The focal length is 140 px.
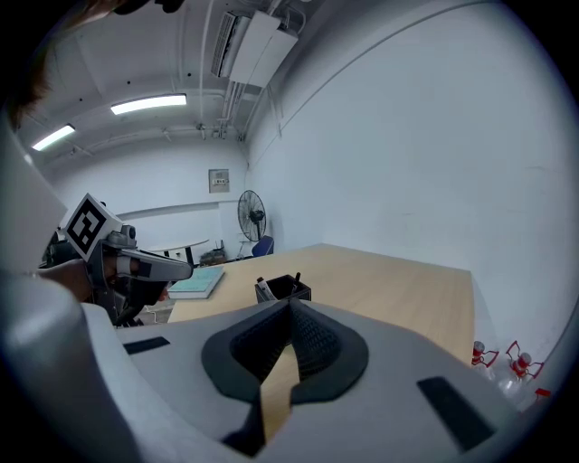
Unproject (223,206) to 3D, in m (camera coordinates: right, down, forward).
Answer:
(-1.524, -0.574, 2.875)

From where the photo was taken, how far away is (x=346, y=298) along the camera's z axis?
14.68 inches

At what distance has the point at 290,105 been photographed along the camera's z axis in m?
1.243

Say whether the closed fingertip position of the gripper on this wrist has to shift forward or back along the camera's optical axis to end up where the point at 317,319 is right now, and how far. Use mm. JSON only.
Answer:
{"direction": "back", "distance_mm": 30}

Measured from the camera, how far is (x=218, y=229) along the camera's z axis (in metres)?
2.884

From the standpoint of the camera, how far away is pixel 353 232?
87.4 centimetres

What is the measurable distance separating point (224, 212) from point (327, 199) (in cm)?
259.0

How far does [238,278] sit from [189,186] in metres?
2.958

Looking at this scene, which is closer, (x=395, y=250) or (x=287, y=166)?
(x=395, y=250)

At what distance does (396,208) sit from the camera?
1.984ft

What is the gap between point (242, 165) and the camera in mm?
2927

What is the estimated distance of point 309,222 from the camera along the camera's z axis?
1.283 meters

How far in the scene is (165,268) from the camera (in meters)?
0.141

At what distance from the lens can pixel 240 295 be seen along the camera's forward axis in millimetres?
438

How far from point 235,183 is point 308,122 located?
235.0cm

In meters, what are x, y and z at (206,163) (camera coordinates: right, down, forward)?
(-1.858, -1.527, 2.569)

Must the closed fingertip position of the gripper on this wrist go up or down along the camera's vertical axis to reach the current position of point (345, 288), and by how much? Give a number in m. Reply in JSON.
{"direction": "down", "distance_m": 0.140}

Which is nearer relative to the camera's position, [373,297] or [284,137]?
[373,297]

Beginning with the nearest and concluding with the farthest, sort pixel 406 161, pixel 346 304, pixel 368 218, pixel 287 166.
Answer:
pixel 346 304, pixel 406 161, pixel 368 218, pixel 287 166

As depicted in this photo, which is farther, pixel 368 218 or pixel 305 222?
pixel 305 222

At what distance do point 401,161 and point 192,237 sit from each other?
11.382 feet

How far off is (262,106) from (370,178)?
241.1 cm

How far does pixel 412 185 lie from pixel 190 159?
3.621 meters

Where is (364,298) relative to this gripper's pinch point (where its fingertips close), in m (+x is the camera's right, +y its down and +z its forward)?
(0.227, 0.147, 0.251)

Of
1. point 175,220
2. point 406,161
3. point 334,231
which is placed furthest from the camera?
point 175,220

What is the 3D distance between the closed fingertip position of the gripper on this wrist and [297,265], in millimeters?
597

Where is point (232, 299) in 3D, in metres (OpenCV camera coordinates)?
(-0.196, 0.227, 0.410)
